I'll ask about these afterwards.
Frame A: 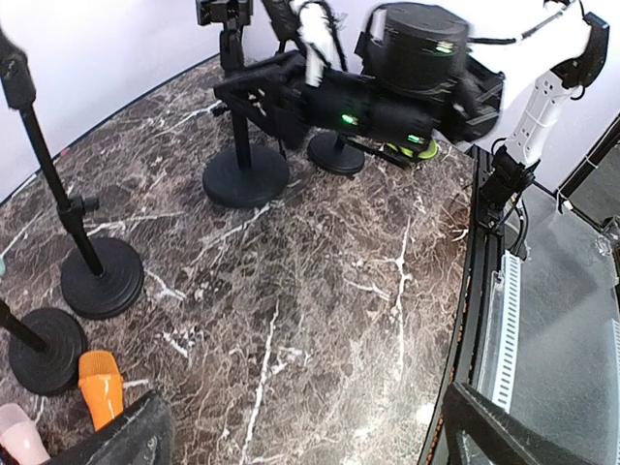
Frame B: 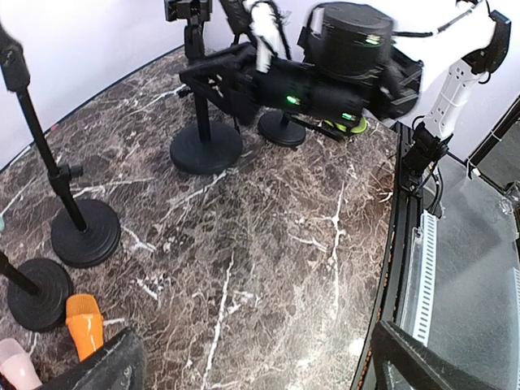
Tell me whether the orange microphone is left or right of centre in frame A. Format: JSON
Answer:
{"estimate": "left"}
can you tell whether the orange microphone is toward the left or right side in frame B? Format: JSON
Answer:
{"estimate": "left"}
